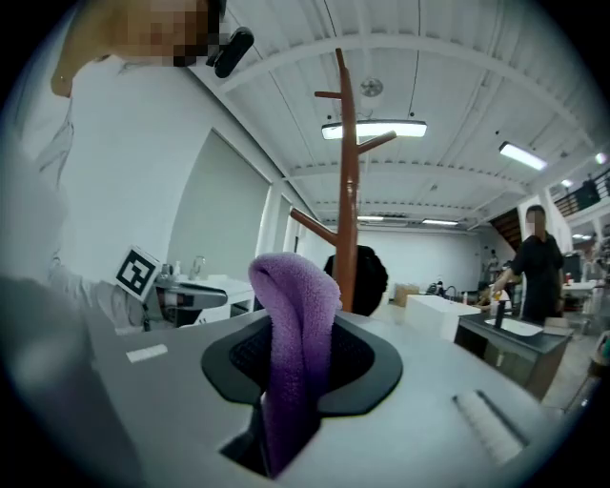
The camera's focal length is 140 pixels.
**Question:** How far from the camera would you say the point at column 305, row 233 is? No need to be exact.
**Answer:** 163 in

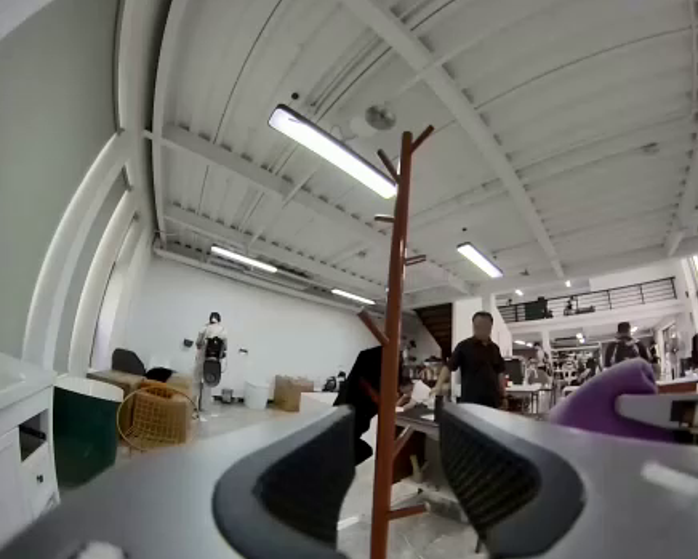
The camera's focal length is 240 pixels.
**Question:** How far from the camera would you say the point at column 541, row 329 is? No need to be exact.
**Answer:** 155 in

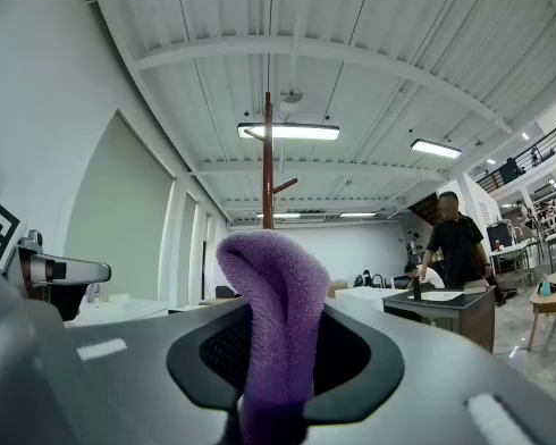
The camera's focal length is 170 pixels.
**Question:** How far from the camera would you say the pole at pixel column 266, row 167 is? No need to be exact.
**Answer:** 20 in

